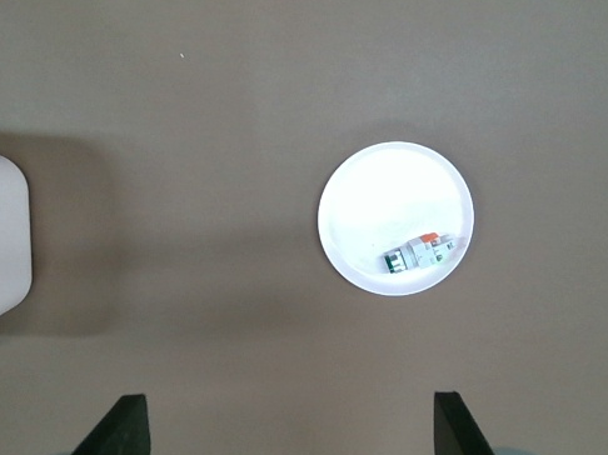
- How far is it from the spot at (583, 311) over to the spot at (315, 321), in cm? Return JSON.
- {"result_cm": 33.7}
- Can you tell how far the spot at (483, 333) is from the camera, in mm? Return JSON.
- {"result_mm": 604}
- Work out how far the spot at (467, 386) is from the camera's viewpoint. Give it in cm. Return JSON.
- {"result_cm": 61.6}
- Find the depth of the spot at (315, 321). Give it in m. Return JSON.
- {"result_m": 0.616}
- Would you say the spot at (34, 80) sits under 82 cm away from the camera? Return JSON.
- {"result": true}
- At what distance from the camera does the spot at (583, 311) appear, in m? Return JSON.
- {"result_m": 0.592}
